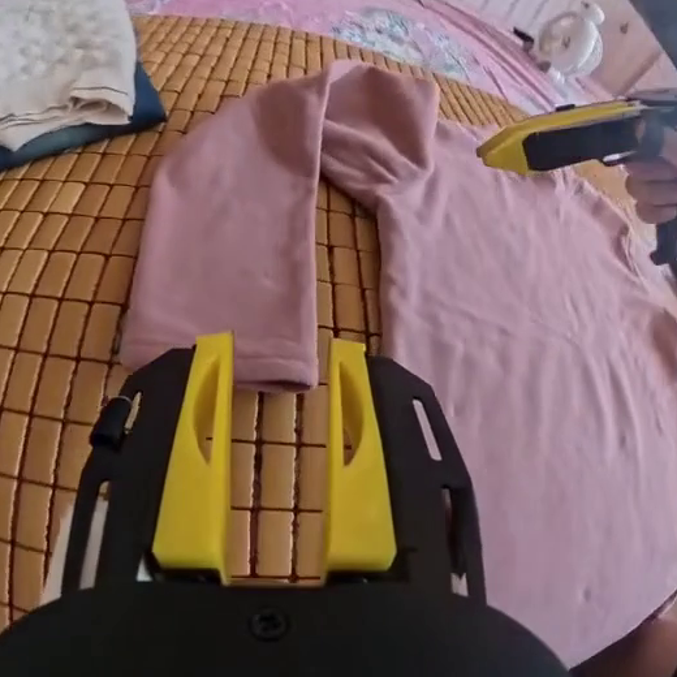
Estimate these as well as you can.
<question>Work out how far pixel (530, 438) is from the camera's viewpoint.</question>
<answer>26.6 cm</answer>
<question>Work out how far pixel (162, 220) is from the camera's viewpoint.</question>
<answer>22.2 cm</answer>
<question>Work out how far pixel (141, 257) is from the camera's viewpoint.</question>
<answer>21.1 cm</answer>
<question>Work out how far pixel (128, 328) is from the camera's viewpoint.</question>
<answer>19.4 cm</answer>
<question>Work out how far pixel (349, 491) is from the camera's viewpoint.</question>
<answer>7.3 cm</answer>
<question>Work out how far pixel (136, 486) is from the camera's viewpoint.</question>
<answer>6.5 cm</answer>
